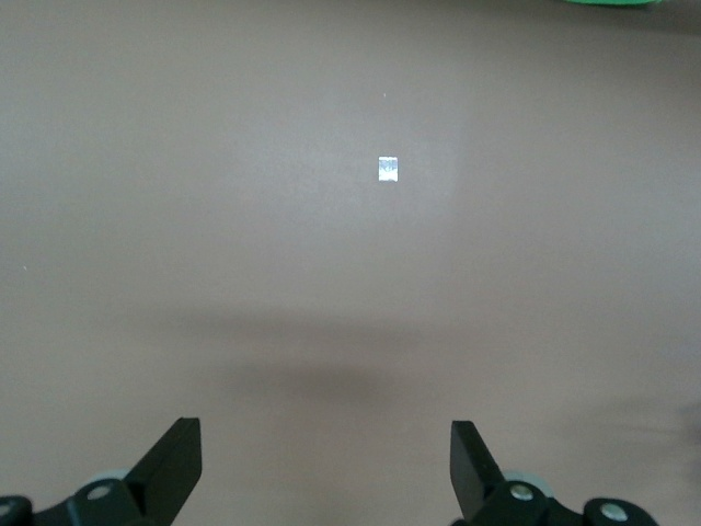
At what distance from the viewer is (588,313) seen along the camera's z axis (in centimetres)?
58.0

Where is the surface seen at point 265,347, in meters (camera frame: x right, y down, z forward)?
(-0.116, 0.105, 0.559)

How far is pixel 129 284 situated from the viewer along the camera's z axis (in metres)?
0.541

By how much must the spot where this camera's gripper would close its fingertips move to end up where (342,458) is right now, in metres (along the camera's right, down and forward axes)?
(-0.006, 0.199, 0.414)

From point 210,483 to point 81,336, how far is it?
0.259 metres

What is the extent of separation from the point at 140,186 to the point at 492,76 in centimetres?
47.0

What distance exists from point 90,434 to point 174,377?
0.136 meters

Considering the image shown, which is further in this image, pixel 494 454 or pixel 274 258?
pixel 494 454

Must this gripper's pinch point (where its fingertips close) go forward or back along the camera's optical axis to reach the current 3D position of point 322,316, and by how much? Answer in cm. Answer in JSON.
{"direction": "forward", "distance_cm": 39.5}

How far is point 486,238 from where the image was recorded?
563 millimetres

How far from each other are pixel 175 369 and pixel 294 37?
1.478 feet

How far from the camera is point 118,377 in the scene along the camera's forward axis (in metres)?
0.551

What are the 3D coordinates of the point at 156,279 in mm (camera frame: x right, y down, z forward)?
(-254, 16, 543)

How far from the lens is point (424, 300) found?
56.6 cm

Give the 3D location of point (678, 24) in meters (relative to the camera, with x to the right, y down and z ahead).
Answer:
(0.424, -0.317, 0.552)

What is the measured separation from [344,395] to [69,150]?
467 mm

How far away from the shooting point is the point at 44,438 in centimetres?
55.2

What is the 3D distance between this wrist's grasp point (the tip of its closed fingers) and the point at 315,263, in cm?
39.6

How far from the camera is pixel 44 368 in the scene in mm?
544

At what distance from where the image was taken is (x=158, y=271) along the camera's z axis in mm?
542

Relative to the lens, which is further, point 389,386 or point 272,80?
point 389,386

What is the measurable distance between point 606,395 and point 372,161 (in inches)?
18.09

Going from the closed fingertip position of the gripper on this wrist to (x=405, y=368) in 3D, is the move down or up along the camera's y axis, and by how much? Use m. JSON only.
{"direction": "down", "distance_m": 0.074}

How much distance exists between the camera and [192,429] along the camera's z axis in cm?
14.4

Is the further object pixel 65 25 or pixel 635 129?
pixel 635 129
